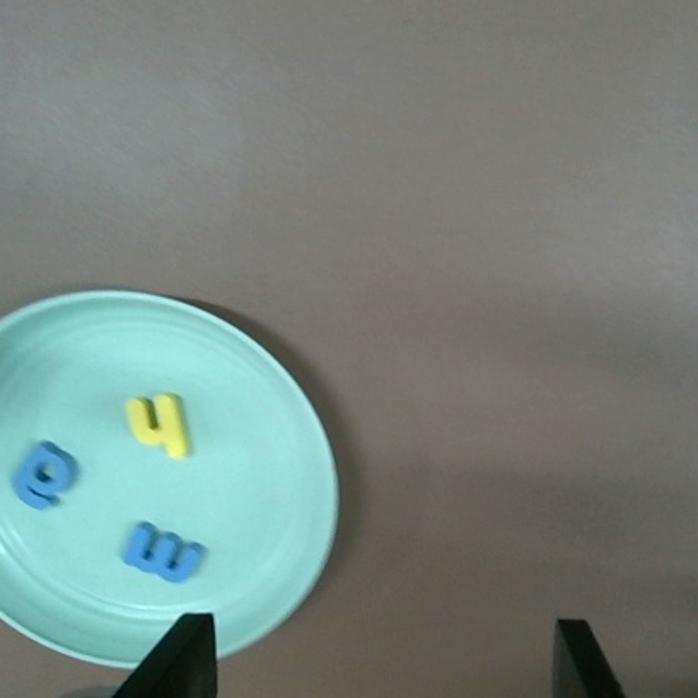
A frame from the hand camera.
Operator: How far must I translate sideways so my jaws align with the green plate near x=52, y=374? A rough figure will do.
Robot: Just about 18cm to the left.
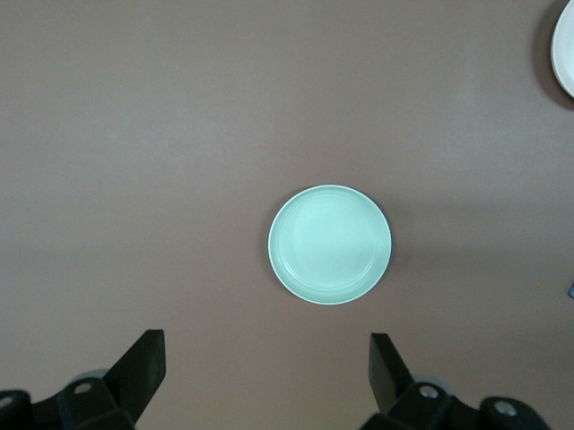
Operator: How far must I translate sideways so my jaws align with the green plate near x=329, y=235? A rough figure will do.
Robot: Just about 8cm to the right.
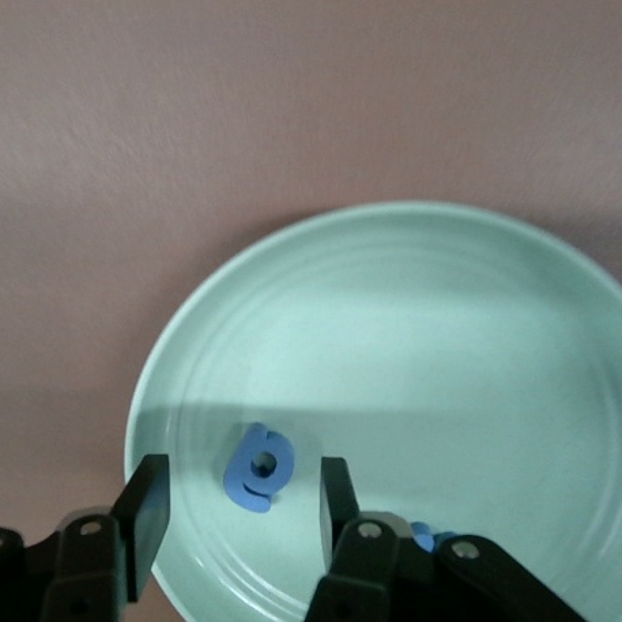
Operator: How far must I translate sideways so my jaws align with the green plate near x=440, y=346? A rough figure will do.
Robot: Just about 7cm to the right.
